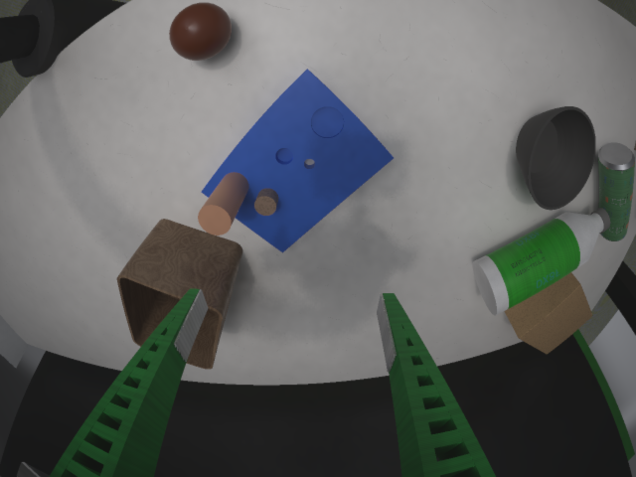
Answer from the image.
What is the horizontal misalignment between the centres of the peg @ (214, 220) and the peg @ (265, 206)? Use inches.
1.2 in

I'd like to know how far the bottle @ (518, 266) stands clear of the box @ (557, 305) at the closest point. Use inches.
1.7 in

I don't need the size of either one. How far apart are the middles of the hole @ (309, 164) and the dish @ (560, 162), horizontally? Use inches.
8.9 in

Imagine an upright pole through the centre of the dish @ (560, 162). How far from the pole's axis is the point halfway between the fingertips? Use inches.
9.1 in

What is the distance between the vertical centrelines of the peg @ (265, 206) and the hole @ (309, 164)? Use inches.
1.8 in

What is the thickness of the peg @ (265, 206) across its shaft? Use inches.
0.7 in

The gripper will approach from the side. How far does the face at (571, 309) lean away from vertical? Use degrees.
90°

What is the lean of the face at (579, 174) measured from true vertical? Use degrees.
20°

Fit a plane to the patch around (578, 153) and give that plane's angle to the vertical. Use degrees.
24°

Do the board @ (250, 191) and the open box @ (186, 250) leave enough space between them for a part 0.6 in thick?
yes

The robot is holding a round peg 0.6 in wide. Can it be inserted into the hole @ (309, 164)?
no

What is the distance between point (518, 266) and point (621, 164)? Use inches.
7.3 in

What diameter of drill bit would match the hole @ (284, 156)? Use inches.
0.5 in

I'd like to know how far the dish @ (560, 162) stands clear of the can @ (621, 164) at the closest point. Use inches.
2.3 in

